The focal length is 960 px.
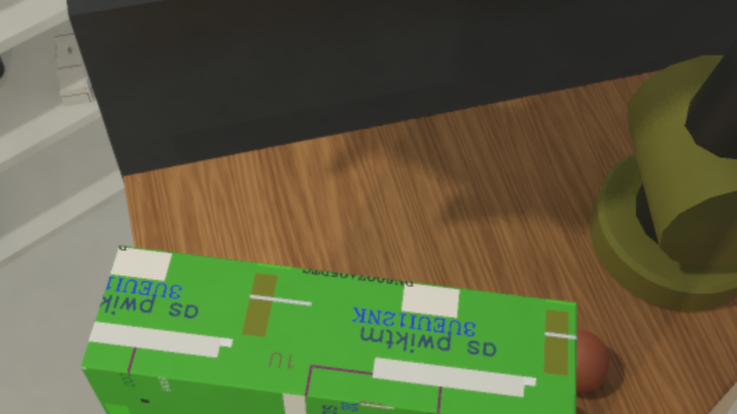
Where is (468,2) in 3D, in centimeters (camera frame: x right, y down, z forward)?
(8.4, -17.1, 79.8)

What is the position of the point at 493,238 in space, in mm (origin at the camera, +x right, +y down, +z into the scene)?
(95, 24, 728)

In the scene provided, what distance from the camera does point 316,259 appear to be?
715mm

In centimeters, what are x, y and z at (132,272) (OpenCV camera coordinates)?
(-9.1, 2.5, 37.1)

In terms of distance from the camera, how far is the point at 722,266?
680mm

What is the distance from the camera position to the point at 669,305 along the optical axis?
27.20 inches

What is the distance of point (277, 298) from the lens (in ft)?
1.201

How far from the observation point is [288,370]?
1.149 feet

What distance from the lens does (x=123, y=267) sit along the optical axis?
0.371m

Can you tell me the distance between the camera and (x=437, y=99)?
0.897m

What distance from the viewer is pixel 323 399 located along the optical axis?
1.136 ft

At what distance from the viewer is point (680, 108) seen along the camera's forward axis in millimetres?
625
